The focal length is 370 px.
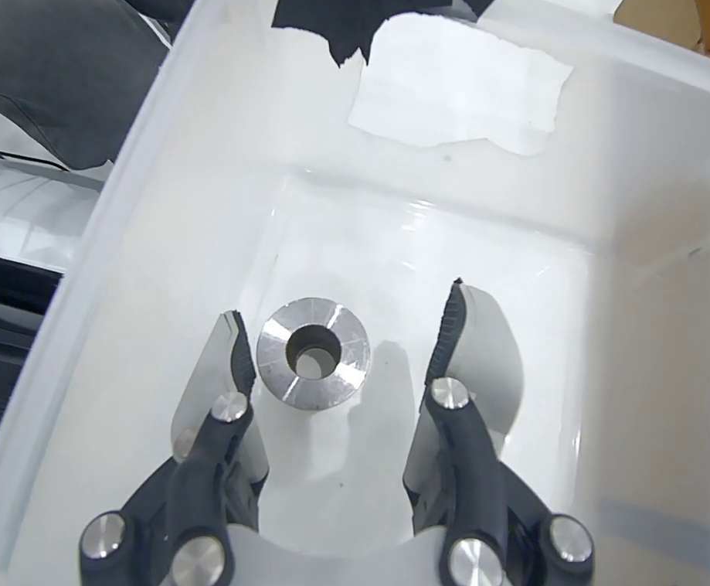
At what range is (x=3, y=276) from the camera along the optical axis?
425 millimetres

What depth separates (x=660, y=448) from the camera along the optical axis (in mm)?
129

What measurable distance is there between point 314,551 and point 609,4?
39.6 cm

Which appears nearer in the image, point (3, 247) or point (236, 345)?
point (236, 345)

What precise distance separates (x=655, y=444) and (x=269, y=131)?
0.685ft

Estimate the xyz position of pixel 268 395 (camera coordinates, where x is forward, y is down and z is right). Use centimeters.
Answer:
(16.7, 4.7, -4.1)

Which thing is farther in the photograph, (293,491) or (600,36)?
(293,491)

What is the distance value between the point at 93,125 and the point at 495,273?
39.3 centimetres

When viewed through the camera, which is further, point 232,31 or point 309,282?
point 309,282

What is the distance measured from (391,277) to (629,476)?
133mm

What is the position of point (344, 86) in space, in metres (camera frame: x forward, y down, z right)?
(0.147, -0.081, -0.005)

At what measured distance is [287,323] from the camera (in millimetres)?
126

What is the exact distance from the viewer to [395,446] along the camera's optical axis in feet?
0.54

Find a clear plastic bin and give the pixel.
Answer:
[127, 150]

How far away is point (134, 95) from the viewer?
1.108 ft

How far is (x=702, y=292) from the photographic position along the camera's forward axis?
130 millimetres

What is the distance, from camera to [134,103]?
343 mm

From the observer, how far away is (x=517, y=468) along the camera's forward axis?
164 millimetres
